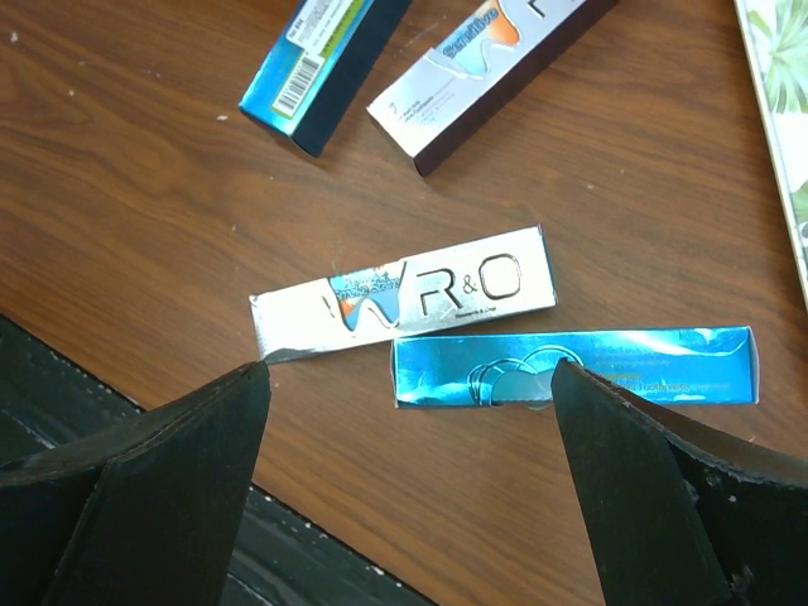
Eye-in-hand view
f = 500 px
### Would the blue carton at x=644, y=362 sit on the right once the photo is rotated through 180 degrees? Answer in JSON.
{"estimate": "no"}

### For someone standing in front of the camera and facing it, is the blue carton at x=644, y=362 to their left or right? Answer in JSON.
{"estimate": "left"}

